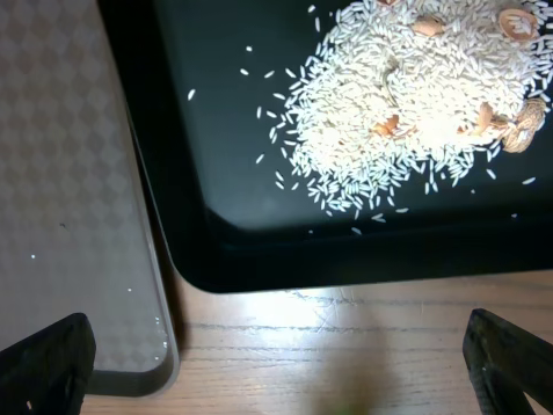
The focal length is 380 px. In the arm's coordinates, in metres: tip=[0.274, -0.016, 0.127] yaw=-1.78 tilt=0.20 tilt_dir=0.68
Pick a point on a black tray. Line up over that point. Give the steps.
Black tray: at (237, 224)
Where the gripper would land: (309, 197)
Gap right in the picture ≈ -0.046 m
Gap up in the picture ≈ -0.021 m
Picture right, in the arm's axes = (cos(yaw), sin(yaw)) = (cos(-1.78), sin(-1.78)) = (-0.208, -0.978)
Picture up, in the arm's axes = (-sin(yaw), cos(yaw)) = (0.978, -0.208)
Move = gap right × picture right + gap up × picture up = -0.046 × (-0.208, -0.978) + (-0.021) × (0.978, -0.208) = (-0.011, 0.049) m
Goal = tip + move = (0.274, -0.016) + (-0.011, 0.049) = (0.263, 0.033) m
Length of the move = √((-0.011)² + 0.049²) = 0.050 m
Lined up before moving (within 0.02 m)? 0.050 ≥ 0.02, so no
